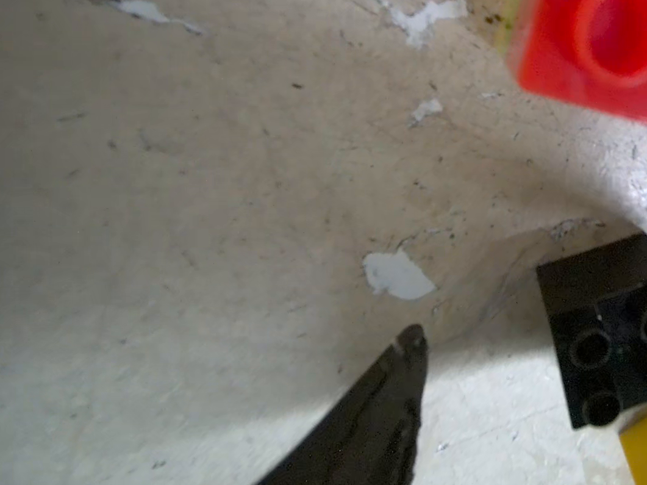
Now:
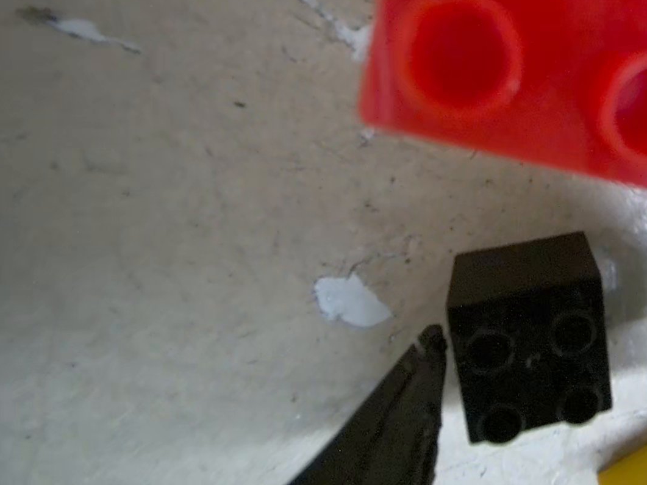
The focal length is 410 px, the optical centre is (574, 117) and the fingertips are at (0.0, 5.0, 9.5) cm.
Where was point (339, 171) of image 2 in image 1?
[391, 150]
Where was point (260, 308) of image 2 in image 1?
[310, 284]
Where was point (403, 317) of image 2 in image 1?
[446, 289]
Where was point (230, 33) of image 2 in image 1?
[290, 16]
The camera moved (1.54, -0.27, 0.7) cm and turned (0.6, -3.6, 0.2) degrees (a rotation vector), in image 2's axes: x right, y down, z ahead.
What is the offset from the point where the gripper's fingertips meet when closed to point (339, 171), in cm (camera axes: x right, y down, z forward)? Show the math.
In image 1: (391, 150)
Lens distortion: small
Corrected for the turn = (391, 150) rotated by (-0.6, 3.6, -0.2) degrees = (421, 154)
Shift in x = 421 - 339 = 82 px
Pixels from centre = 421 - 574 = -153 px
Depth = (focal length * move right - pixels from centre * move ahead) / shift = (410 * 1.54 - (-153) * 0.7) / 82 = (631.4 - (-107.1)) / 82 = 738.5 / 82 = 9.0 cm
Right of the camera = (x - centre x) * depth / focal length = (339 - 574) * 9.0 / 410 = -5.2 cm
Down from the camera = (y - centre y) * depth / focal length = (171 - 117) * 9.0 / 410 = 1.2 cm
Offset = (right, down, depth) - fingertips = (-5.2, 1.2, 9.0) - (0.0, 5.0, 9.5) = (-5.2, -3.8, -0.5) cm
Between the fingers? no
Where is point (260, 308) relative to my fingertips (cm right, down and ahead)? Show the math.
In image 1: (310, 284)
Lens distortion: small
Corrected for the turn = (310, 284) rotated by (-0.6, 3.6, -0.2) degrees = (345, 284)
Shift in x = 345 - 260 = 85 px
Pixels from centre = 345 - 574 = -229 px
Depth = (focal length * move right - pixels from centre * move ahead) / shift = (410 * 1.54 - (-229) * 0.7) / 85 = (631.4 - (-160.3)) / 85 = 791.7 / 85 = 9.3 cm
Right of the camera: about -7.1 cm
Down from the camera: about 4.1 cm
Offset = (right, down, depth) - fingertips = (-7.1, 4.1, 9.3) - (0.0, 5.0, 9.5) = (-7.1, -0.9, -0.2) cm
Between the fingers? no
